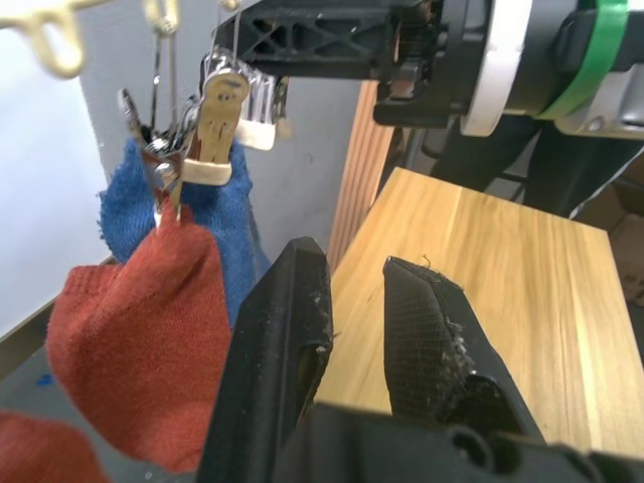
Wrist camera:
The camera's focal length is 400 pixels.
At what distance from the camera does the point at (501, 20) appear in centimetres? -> About 11.5cm
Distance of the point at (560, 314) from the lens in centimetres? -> About 38.6cm
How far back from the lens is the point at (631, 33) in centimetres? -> About 11.3cm
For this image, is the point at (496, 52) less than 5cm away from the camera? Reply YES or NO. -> NO
